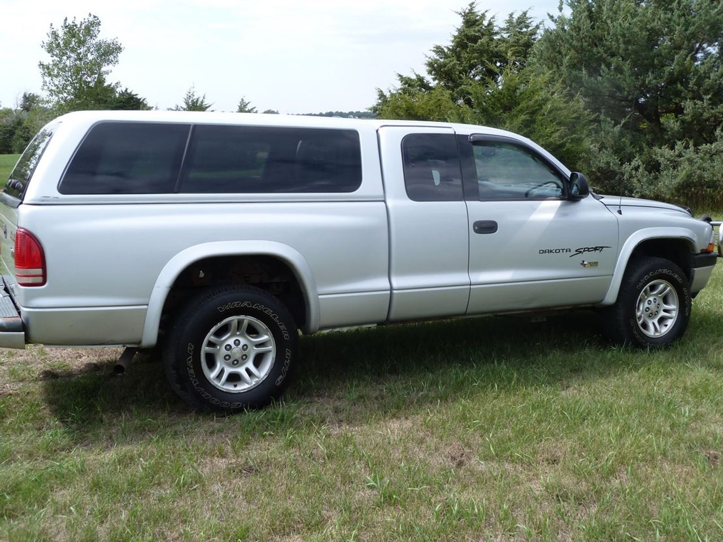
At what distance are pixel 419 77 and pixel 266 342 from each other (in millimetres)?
24690

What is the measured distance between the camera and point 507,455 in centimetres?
390

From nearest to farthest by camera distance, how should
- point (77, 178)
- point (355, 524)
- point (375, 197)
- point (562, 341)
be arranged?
point (355, 524)
point (77, 178)
point (375, 197)
point (562, 341)

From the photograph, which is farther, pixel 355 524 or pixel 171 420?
pixel 171 420

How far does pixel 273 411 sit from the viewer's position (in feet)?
14.8

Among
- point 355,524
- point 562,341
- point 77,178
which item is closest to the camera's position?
point 355,524

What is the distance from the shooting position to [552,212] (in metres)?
5.44

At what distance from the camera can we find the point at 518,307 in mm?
5441

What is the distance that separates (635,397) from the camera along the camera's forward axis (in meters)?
4.69

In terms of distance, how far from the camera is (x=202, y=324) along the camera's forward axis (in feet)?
14.2

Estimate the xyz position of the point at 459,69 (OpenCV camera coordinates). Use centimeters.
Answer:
(369, -757, 2744)

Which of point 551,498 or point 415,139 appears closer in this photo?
point 551,498

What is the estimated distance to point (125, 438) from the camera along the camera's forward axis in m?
4.16

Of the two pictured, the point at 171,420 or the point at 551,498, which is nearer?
the point at 551,498

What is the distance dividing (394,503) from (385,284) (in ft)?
5.75

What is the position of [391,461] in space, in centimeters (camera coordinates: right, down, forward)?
(16, 100, 383)

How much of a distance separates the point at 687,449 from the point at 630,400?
28.0 inches

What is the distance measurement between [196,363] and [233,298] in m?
0.44

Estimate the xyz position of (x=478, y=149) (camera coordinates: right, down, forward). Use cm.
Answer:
(86, -89, 534)

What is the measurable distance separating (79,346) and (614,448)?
301 cm

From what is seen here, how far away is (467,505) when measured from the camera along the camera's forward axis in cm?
335

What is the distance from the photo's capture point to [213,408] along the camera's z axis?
14.6 ft

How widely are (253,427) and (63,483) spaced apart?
1094 millimetres
